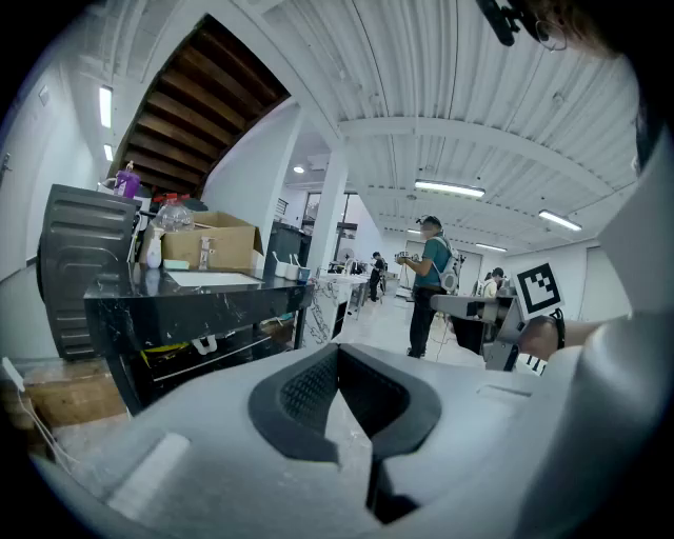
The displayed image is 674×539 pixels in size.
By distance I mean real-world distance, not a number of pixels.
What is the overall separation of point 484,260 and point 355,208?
4387mm

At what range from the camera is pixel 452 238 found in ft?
13.876

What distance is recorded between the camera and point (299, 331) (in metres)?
0.999

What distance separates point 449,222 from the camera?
4128 mm

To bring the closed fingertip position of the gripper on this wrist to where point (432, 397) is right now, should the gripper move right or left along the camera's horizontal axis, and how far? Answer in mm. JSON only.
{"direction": "right", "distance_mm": 30}

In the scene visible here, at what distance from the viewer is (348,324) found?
8.201 feet

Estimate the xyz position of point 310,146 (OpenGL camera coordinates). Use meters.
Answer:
(-0.482, 2.237, -2.517)

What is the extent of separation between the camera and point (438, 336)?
2.510 metres

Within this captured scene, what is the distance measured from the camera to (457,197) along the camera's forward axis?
2767mm

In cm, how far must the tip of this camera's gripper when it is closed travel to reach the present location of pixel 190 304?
50.3

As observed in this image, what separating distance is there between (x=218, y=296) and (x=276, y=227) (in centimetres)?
132.1

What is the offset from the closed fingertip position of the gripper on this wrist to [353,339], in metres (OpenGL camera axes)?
(0.223, -0.926, -1.930)

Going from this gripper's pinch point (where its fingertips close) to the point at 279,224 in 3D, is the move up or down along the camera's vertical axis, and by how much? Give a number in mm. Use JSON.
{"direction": "up", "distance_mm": 517}

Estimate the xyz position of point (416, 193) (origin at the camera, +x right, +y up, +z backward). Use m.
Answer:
(1.809, 1.678, -3.180)

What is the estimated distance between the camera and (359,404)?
81 mm

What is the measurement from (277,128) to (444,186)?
2488 millimetres

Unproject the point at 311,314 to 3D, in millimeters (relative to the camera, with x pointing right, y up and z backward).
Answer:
(-268, -504, -1656)

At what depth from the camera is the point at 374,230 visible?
4511 millimetres

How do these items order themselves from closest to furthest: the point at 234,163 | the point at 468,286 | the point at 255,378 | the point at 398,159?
the point at 255,378
the point at 234,163
the point at 398,159
the point at 468,286

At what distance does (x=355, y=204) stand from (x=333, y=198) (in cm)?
298.0

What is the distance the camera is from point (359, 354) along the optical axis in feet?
0.292

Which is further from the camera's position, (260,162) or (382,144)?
(382,144)

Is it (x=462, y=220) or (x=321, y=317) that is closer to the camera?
(x=321, y=317)

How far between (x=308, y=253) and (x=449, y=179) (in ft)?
9.420

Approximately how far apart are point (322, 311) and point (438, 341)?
218.2cm

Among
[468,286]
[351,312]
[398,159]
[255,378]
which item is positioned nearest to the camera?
[255,378]

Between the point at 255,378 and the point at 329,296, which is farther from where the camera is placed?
the point at 329,296
